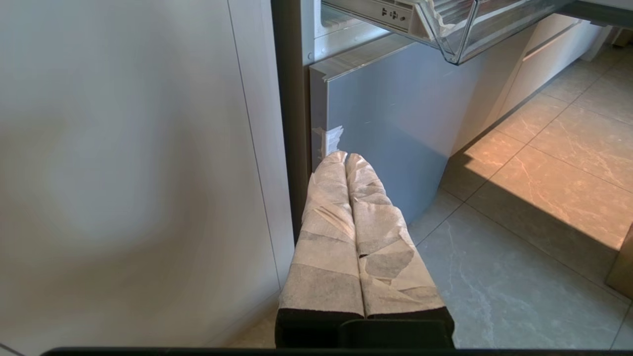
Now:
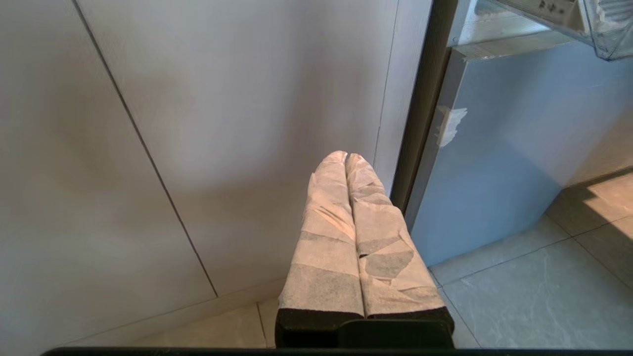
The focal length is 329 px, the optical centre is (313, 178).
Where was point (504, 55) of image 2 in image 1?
[363, 65]
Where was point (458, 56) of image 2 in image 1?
[317, 75]
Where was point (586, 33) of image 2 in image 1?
[431, 39]
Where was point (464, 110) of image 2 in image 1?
[339, 128]
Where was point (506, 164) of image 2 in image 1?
[394, 161]
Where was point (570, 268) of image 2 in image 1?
[470, 231]
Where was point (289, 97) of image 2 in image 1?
[128, 165]
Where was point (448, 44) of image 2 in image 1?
[304, 63]
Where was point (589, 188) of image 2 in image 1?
[465, 152]
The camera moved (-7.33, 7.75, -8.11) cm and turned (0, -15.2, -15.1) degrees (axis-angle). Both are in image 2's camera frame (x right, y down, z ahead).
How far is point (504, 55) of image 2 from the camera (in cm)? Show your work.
In image 1: (363, 65)
Lens distortion: small
Corrected for the turn = (363, 65) rotated by (0, 15.2, 15.1) degrees = (489, 85)
Shift in y = 85 - 55 = 30 px
Pixels from centre = 85 - 178 = -93 px
Depth = (focal length * move down - pixels from centre * move ahead) / shift = (329 * 7.75 - (-93) * (-8.11)) / 30 = (2549.75 - 754.23) / 30 = 1795.52 / 30 = 59.9 cm
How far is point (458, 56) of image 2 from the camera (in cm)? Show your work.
In image 1: (317, 75)
Lens distortion: small
Corrected for the turn = (317, 75) rotated by (0, 15.2, 15.1) degrees = (434, 86)
Shift in y = 86 - 56 = 30 px
Pixels from centre = 86 - 178 = -92 px
Depth = (focal length * move down - pixels from centre * move ahead) / shift = (329 * 7.75 - (-92) * (-8.11)) / 30 = (2549.75 - 746.12) / 30 = 1803.63 / 30 = 60.1 cm
